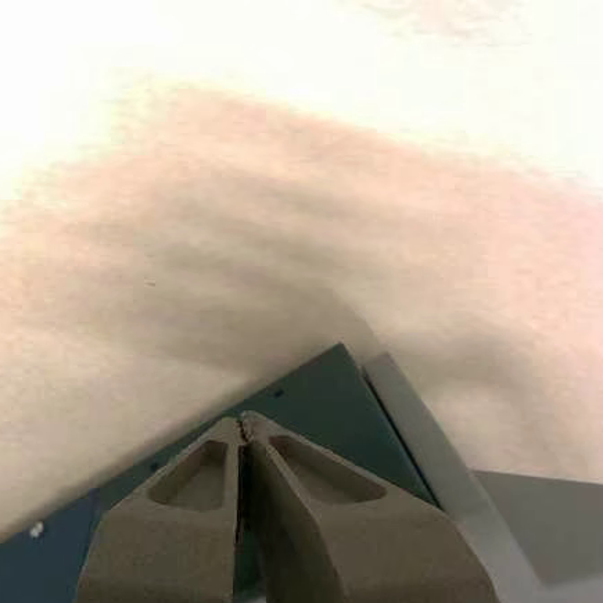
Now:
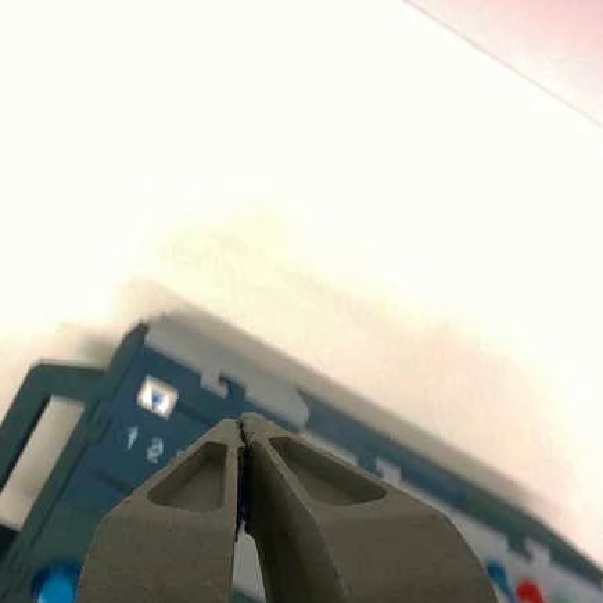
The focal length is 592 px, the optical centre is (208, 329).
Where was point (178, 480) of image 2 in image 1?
on the gripper
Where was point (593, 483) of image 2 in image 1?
out of view
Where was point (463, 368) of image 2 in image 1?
[437, 161]
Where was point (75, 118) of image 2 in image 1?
out of view
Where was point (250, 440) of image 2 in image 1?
on the gripper
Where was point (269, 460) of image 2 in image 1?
on the gripper
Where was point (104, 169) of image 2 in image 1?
out of view
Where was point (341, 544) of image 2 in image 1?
on the gripper
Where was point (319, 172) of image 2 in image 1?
out of view
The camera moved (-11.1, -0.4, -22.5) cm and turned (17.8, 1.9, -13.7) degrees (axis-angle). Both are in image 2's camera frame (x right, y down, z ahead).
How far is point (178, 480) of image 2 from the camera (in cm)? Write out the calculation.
Same point in image 1: it moves with the camera, so can't triangulate
Depth: about 9.7 cm
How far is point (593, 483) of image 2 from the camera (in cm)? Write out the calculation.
Same point in image 1: out of view, so can't triangulate
Depth: about 41.7 cm
